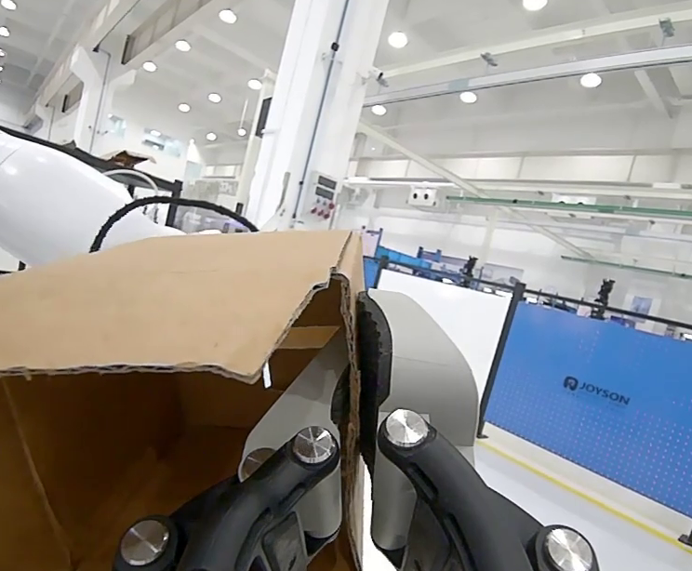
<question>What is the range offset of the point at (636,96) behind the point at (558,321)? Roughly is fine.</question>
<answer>1.5 m</answer>
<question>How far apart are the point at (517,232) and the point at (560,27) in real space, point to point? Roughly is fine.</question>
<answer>2.5 m</answer>
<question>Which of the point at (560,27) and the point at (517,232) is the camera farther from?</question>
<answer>the point at (517,232)</answer>
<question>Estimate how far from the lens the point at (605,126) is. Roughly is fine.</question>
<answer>4.8 m</answer>
